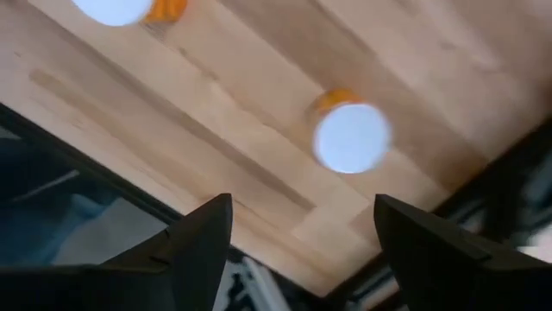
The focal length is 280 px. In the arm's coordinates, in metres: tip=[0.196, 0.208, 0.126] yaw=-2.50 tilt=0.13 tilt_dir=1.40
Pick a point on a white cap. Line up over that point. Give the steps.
White cap: at (354, 130)
Going straight down, the gripper lands at: (309, 105)
Offset right in the picture ≈ 0.027 m
Offset up in the picture ≈ 0.005 m, after correcting for the viewing angle (in raw pixels, the point is below the landing spot)
Picture right, in the arm's axes = (cos(yaw), sin(yaw)) = (cos(-2.50), sin(-2.50)) = (-0.801, -0.598)
Picture up, in the arm's axes = (-sin(yaw), cos(yaw)) = (0.598, -0.801)
Move = offset right × picture right + offset up × picture up = 0.027 × (-0.801, -0.598) + 0.005 × (0.598, -0.801) = (-0.019, -0.020) m
Goal = tip + move = (0.196, 0.208) + (-0.019, -0.020) = (0.177, 0.188) m
Length of the move = √((-0.019)² + (-0.020)²) = 0.028 m
Lined up before the move (within 0.02 m)? 0.028 ≥ 0.02, so no
